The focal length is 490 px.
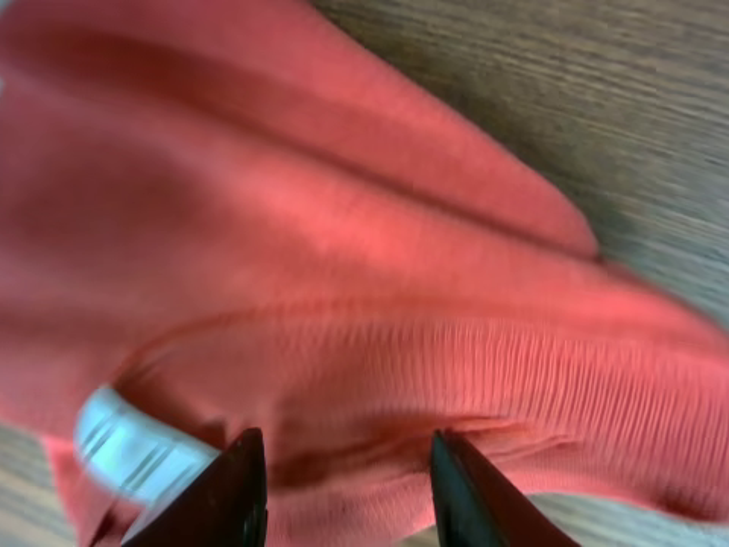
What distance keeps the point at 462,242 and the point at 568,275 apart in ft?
0.091

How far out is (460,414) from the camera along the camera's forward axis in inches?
5.32

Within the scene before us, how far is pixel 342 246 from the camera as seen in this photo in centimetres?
13.5

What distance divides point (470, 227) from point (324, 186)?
0.131 ft

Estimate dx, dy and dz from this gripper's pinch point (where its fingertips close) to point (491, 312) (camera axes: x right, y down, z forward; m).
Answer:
(0.034, -0.024, 0.034)

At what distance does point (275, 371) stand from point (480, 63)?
10.2 centimetres

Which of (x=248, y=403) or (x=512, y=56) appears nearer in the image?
(x=512, y=56)

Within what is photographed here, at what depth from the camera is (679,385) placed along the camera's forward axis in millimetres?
125

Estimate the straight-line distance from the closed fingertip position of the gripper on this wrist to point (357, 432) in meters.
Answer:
0.051

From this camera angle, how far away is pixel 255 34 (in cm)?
12.7

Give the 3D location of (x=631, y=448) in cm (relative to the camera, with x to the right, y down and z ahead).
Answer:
(7.0, 4.6, 13.0)

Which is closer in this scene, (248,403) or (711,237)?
(711,237)

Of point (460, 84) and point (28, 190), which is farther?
point (28, 190)

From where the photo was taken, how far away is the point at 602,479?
134 mm

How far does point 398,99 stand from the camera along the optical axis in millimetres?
124

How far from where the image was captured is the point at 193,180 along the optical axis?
5.54 inches

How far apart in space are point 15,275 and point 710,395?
0.683 feet

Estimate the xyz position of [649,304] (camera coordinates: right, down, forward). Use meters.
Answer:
(0.071, 0.008, 0.123)

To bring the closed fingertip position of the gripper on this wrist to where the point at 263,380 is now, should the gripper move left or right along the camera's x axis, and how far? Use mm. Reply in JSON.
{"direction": "left", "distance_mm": 30}

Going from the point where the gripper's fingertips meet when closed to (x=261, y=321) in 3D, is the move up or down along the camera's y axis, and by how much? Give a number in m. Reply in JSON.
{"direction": "up", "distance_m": 0.020}

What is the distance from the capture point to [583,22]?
0.113m

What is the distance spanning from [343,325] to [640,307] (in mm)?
76

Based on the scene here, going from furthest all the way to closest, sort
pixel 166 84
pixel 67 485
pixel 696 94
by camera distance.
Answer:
1. pixel 67 485
2. pixel 166 84
3. pixel 696 94

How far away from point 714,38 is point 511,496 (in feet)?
0.354

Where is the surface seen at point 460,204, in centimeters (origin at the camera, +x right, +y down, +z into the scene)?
(2.5, -1.8, 12.8)

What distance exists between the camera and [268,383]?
0.150 metres

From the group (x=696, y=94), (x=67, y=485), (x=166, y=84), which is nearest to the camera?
(x=696, y=94)
